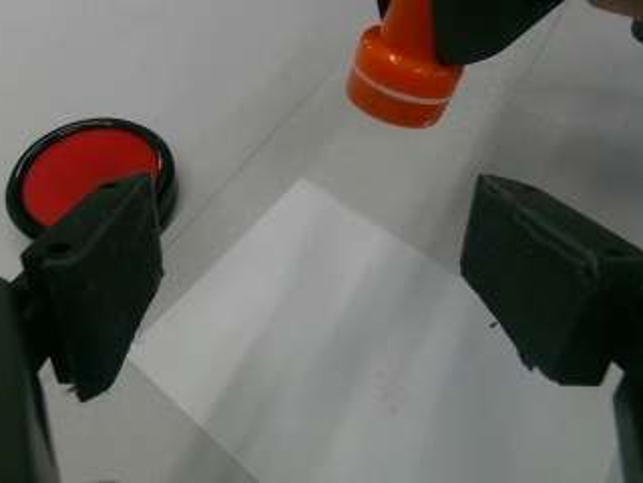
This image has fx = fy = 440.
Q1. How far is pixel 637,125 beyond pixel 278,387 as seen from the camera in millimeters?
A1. 90 millimetres.

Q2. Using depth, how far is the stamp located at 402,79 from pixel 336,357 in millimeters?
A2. 100 millimetres.

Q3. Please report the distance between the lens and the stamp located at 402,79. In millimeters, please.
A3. 94 millimetres.

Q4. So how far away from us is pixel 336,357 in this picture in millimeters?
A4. 158 millimetres.

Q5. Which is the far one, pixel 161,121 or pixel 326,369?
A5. Pixel 161,121.

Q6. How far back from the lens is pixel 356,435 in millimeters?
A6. 145 millimetres.

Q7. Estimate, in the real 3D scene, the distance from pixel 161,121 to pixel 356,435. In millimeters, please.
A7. 168 millimetres.

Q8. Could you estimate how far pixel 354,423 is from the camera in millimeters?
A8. 146 millimetres.

